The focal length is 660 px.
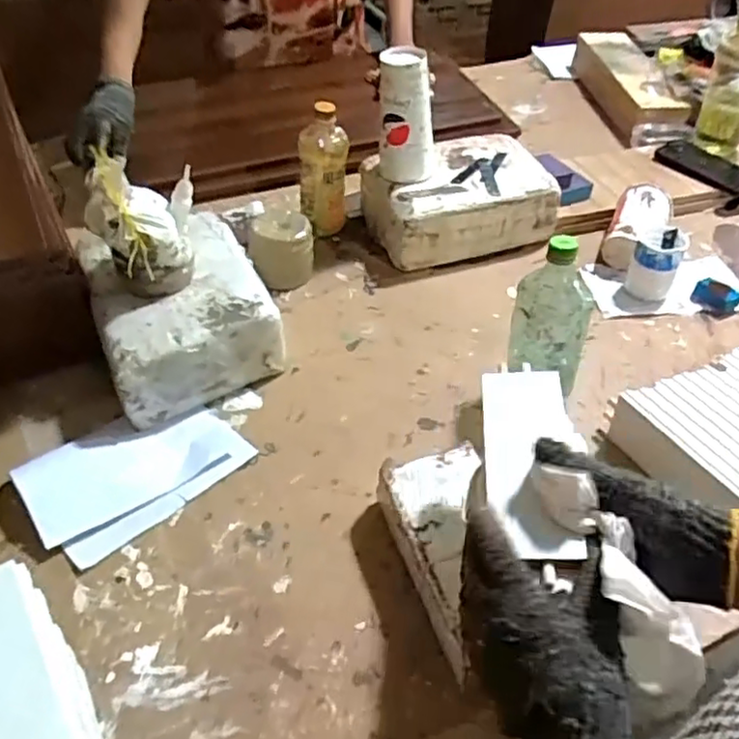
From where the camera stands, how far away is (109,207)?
2.302ft

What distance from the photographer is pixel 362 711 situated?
1.744ft

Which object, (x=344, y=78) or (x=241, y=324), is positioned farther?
(x=344, y=78)

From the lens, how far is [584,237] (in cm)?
108.4

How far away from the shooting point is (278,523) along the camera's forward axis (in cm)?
66.8

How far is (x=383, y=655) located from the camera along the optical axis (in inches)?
22.12

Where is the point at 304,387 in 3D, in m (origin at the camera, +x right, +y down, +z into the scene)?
(-0.080, 0.023, 0.820)

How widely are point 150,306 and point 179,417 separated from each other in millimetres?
136

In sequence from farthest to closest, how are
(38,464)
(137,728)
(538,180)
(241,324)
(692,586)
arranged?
(538,180), (241,324), (38,464), (137,728), (692,586)

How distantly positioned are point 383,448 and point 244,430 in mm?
163

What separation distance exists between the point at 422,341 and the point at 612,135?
0.757 metres

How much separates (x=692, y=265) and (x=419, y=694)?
0.790 meters

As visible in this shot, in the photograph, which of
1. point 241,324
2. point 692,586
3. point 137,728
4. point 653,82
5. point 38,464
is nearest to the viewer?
point 692,586

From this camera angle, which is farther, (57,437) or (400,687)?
(57,437)

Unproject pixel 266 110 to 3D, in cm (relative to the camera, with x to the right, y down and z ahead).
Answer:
(-20.2, -50.6, 129.4)

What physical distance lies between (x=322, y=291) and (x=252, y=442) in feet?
1.008

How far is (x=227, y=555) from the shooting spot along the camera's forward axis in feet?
2.110

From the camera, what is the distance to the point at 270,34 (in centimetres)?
145.7

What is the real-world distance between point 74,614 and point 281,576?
18.6 cm

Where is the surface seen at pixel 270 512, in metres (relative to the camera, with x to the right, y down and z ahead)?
(-0.102, 0.146, 0.677)

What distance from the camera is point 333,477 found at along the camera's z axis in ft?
2.330

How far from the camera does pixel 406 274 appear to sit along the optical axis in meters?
1.006

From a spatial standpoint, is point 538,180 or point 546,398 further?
point 538,180
